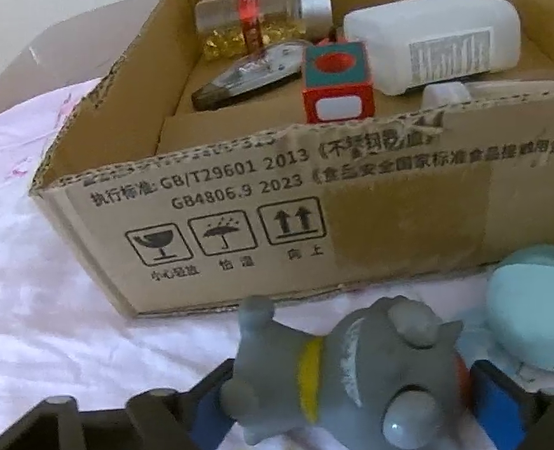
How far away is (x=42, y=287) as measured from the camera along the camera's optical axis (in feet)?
0.725

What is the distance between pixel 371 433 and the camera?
114 mm

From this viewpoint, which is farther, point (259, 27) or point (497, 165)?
point (259, 27)

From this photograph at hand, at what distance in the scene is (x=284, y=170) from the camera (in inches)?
5.58

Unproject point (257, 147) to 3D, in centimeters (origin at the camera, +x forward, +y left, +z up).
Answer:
(13.5, 0.6, 2.2)

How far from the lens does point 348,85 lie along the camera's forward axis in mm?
177

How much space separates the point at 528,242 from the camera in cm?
16.3

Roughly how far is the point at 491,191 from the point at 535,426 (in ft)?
0.299

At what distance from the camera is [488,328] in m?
0.154

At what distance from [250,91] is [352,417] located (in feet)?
0.722

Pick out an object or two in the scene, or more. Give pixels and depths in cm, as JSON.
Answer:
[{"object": "cardboard box", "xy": [429, 204], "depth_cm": 15.1}, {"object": "white bottle", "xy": [435, 39], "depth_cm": 21.7}, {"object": "grey toy dog", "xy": [359, 401], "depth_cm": 11.4}]

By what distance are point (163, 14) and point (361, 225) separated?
0.212m

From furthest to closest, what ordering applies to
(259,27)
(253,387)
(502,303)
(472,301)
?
(259,27) → (472,301) → (502,303) → (253,387)

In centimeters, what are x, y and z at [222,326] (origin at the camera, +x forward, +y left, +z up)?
(18.6, 2.2, -4.0)

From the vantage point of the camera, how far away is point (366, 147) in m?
0.136

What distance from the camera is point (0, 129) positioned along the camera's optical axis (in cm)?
37.5

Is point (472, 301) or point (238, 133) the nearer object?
point (472, 301)

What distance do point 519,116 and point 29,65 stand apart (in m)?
0.566
